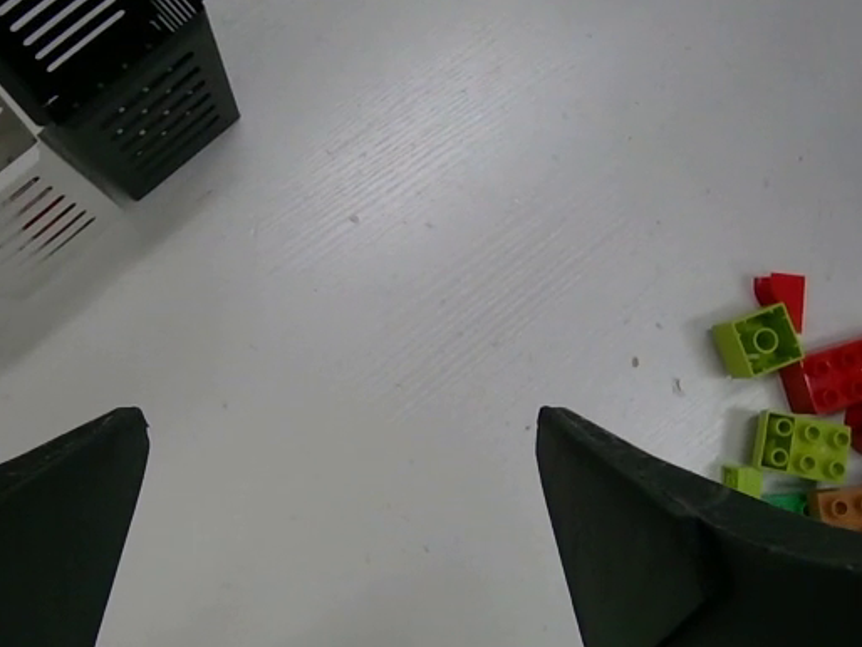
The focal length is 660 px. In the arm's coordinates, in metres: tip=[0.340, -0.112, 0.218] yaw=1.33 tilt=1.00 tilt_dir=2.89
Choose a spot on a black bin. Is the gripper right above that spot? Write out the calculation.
Black bin: at (91, 29)
Where the gripper would land: (341, 422)
Gap right in the picture ≈ -0.128 m
Gap up in the picture ≈ 0.199 m
Picture right, in the arm's axes = (cos(yaw), sin(yaw)) = (cos(1.33), sin(1.33)) = (0.238, 0.971)
Picture up, in the arm's axes = (-sin(yaw), cos(yaw)) = (-0.971, 0.238)
Move = gap right * picture right + gap up * picture up = -0.128 * (0.238, 0.971) + 0.199 * (-0.971, 0.238) = (-0.224, -0.077) m
New position = tip + move = (0.340, -0.112) + (-0.224, -0.077) = (0.116, -0.189) m
Distance to move = sqrt((-0.224)^2 + (-0.077)^2) = 0.237 m
Lined up (within 0.02 m)? 0.237 >= 0.02, so no
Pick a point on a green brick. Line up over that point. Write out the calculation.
Green brick: at (757, 344)
Where the gripper would land: (341, 422)
Gap right in the picture ≈ 0.226 m
Gap up in the picture ≈ 0.041 m
Picture right, in the arm's axes = (cos(yaw), sin(yaw)) = (cos(1.33), sin(1.33)) = (0.238, 0.971)
Picture up, in the arm's axes = (-sin(yaw), cos(yaw)) = (-0.971, 0.238)
Move = gap right * picture right + gap up * picture up = 0.226 * (0.238, 0.971) + 0.041 * (-0.971, 0.238) = (0.014, 0.229) m
New position = tip + move = (0.340, -0.112) + (0.014, 0.229) = (0.354, 0.117) m
Distance to move = sqrt(0.014^2 + 0.229^2) = 0.229 m
Lined up already (within 0.02 m)? 0.229 >= 0.02, so no
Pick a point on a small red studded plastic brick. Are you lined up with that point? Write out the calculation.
Small red studded plastic brick: at (847, 374)
Where the gripper would land: (341, 422)
Gap right in the picture ≈ 0.270 m
Gap up in the picture ≈ 0.024 m
Picture right, in the arm's axes = (cos(yaw), sin(yaw)) = (cos(1.33), sin(1.33)) = (0.238, 0.971)
Picture up, in the arm's axes = (-sin(yaw), cos(yaw)) = (-0.971, 0.238)
Move = gap right * picture right + gap up * picture up = 0.270 * (0.238, 0.971) + 0.024 * (-0.971, 0.238) = (0.041, 0.268) m
New position = tip + move = (0.340, -0.112) + (0.041, 0.268) = (0.381, 0.156) m
Distance to move = sqrt(0.041^2 + 0.268^2) = 0.271 m
Lined up (within 0.02 m)? 0.271 >= 0.02, so no
